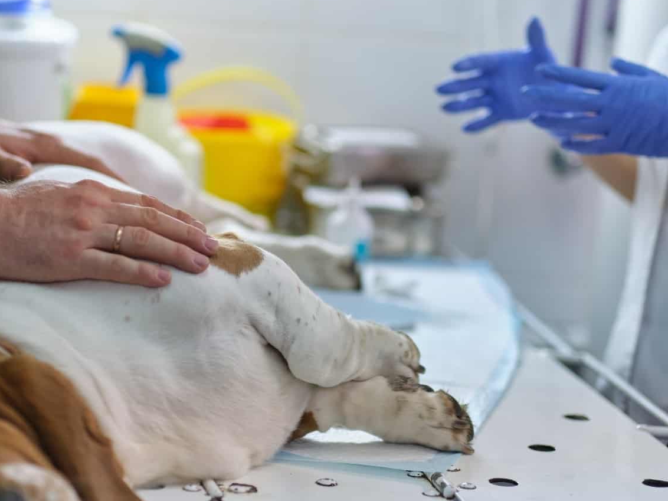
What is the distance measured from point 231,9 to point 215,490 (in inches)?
76.1

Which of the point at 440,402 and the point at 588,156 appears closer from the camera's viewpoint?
the point at 440,402

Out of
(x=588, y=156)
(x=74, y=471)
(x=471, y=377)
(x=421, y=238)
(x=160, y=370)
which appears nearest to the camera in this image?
(x=74, y=471)

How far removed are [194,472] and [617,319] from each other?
1.22 metres

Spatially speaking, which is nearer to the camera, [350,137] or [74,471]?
[74,471]

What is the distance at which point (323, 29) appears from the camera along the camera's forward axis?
9.44 ft

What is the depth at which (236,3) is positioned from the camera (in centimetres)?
281

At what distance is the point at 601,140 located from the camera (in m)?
1.73

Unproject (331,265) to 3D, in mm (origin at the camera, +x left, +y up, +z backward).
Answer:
(5, -29, -2000)

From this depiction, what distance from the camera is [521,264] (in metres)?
3.12

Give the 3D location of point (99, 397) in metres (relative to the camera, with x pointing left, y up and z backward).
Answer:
(0.23, -0.15, -1.04)

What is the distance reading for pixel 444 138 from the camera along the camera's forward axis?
9.79 ft

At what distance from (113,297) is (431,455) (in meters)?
0.42

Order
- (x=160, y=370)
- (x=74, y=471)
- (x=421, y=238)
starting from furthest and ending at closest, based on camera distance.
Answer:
1. (x=421, y=238)
2. (x=160, y=370)
3. (x=74, y=471)

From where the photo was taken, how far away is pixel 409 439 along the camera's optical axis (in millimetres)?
1278

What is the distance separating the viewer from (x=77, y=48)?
108 inches

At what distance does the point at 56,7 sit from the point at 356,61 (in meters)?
0.82

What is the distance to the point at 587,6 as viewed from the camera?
2.92 metres

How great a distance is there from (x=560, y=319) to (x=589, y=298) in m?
0.26

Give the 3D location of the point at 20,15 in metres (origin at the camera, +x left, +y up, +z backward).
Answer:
(0.64, 0.48, -2.14)

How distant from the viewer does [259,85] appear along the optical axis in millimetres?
2850

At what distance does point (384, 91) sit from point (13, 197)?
1.87 meters
